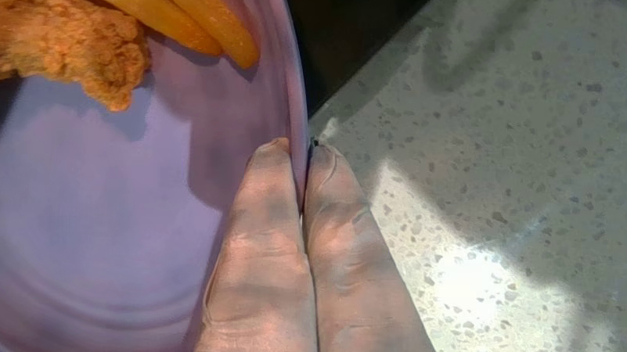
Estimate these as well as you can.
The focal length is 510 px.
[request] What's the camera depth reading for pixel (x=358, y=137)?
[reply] 19.3cm.
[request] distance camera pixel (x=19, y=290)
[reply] 17.4cm.
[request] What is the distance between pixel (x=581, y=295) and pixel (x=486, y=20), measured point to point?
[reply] 9.8cm.
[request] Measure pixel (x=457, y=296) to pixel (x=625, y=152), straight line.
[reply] 7.5cm.
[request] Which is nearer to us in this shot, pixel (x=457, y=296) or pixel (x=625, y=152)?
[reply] Pixel (x=625, y=152).
